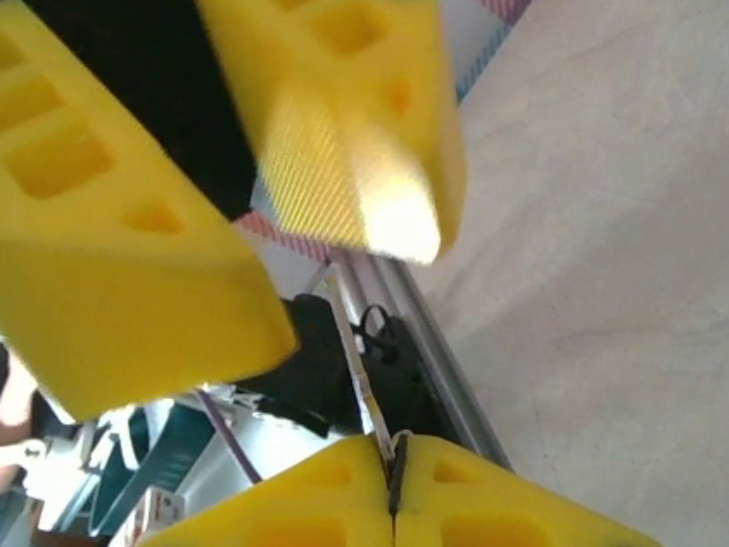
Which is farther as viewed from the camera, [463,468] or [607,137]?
[607,137]

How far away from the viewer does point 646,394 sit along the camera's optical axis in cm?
36.2

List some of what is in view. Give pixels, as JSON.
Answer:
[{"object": "key", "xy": [372, 399]}]

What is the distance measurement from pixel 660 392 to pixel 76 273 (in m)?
0.343

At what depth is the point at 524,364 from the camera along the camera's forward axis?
0.452m

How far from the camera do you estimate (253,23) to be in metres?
0.098

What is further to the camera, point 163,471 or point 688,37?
point 163,471

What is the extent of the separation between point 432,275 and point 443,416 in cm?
14.7

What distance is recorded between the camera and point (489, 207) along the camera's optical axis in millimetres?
564

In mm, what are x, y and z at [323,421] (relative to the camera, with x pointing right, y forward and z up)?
(-27, 467, -99)

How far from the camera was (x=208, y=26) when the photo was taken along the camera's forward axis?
0.380 ft

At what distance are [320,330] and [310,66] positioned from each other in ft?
1.254

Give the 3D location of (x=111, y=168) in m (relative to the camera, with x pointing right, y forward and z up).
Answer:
(-0.029, 0.078, 0.012)

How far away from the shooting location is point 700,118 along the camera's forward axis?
0.405 meters

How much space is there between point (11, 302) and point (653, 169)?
41.7cm

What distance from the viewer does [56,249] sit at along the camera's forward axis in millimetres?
71

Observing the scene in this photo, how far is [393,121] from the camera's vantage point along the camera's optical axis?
0.082 metres

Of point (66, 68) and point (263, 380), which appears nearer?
point (66, 68)
